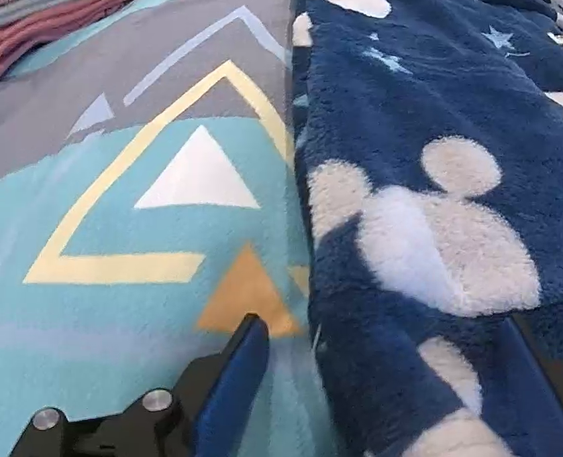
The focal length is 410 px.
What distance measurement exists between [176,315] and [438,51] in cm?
18.9

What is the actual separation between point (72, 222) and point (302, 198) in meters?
0.09

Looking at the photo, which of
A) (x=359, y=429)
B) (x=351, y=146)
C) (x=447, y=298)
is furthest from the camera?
(x=351, y=146)

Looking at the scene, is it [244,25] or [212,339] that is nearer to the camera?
[212,339]

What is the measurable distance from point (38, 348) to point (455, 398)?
0.13m

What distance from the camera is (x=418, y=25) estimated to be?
0.750ft

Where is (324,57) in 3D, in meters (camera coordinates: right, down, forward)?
(0.017, -0.078, 0.178)

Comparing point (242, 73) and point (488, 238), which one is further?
point (242, 73)

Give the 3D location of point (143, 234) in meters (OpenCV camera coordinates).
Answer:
(-0.049, 0.002, 0.142)

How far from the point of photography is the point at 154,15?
0.886 feet

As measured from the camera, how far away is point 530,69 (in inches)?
8.40

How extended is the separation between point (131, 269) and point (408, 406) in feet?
0.32

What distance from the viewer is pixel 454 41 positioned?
0.22 metres

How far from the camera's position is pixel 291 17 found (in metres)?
0.24

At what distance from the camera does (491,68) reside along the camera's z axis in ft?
0.63

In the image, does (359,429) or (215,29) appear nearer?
(359,429)

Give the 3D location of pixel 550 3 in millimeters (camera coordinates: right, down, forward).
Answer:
(251, -226, 298)

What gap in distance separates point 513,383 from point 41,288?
6.05 inches

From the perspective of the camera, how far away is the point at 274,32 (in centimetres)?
22.7

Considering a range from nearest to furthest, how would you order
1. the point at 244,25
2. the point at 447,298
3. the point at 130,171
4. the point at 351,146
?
the point at 447,298
the point at 351,146
the point at 130,171
the point at 244,25

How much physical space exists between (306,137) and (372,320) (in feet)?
0.25

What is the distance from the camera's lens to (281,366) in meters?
0.12

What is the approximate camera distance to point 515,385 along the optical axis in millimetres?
83
